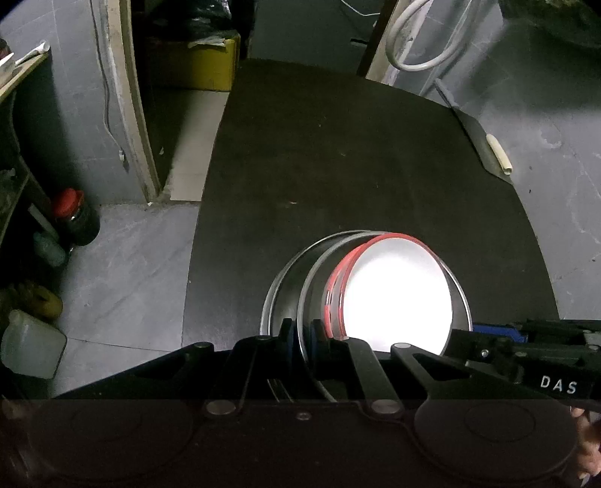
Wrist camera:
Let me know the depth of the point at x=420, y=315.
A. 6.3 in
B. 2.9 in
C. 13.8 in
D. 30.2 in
A
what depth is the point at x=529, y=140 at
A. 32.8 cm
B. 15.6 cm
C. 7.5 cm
A
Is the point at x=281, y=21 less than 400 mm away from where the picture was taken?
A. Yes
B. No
B
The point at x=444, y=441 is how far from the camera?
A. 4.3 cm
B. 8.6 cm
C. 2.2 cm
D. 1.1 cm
A
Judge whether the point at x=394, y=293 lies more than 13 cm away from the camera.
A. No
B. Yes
B
